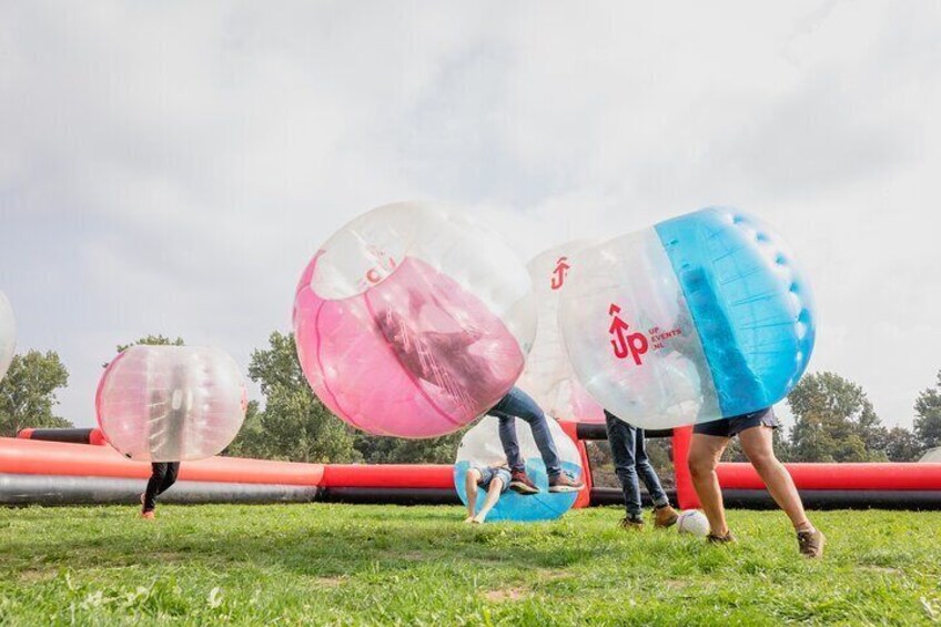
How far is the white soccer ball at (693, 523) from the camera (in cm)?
527.3
